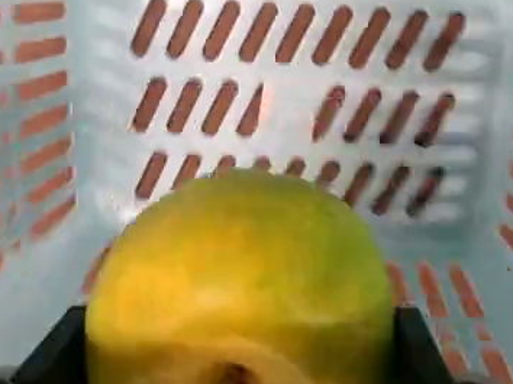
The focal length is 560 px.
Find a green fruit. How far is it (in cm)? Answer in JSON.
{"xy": [241, 313], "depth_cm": 11.6}
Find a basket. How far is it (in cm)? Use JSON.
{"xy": [74, 19], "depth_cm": 32.3}
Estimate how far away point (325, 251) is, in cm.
12.7
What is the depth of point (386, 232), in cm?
36.5
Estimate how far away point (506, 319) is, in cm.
29.4
